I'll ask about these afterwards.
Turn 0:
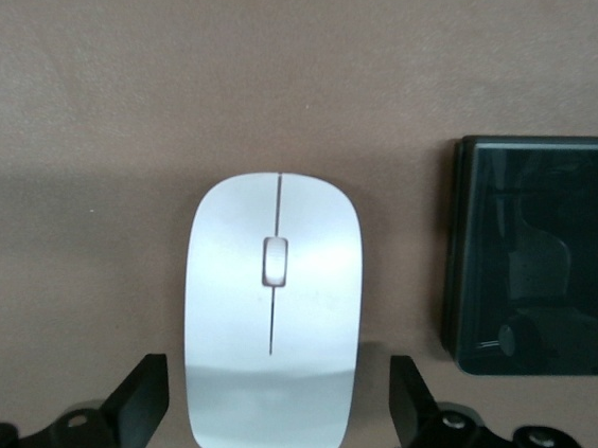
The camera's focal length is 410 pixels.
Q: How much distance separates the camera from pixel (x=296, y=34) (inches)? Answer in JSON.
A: {"value_in": 5.3}
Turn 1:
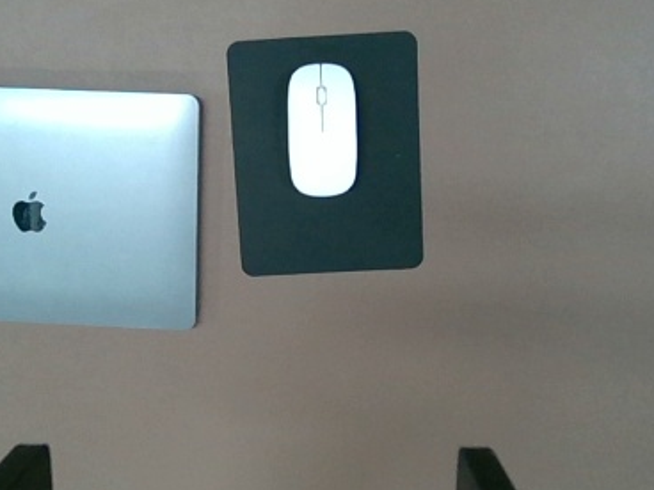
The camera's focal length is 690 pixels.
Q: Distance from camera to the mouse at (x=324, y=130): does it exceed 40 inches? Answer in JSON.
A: {"value": false}
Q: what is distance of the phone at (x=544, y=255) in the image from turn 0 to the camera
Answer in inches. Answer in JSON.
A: {"value_in": 5.2}
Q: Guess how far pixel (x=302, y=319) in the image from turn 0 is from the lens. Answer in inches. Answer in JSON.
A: {"value_in": 4.9}
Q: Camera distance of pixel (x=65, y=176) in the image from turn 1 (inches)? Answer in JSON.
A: {"value_in": 23.5}
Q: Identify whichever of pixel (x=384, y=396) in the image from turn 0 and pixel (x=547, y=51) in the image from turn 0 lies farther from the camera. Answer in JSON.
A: {"value": "pixel (x=384, y=396) in the image from turn 0"}
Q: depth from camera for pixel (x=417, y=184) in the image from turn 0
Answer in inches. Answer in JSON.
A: {"value_in": 5.6}
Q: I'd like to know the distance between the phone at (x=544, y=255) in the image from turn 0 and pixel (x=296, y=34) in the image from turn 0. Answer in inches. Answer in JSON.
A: {"value_in": 4.3}
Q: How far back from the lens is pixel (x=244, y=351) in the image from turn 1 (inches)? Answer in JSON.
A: {"value_in": 25.2}
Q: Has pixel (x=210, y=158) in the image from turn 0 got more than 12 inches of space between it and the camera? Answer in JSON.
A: {"value": false}
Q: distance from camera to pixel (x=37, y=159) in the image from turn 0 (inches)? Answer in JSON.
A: {"value_in": 5.6}
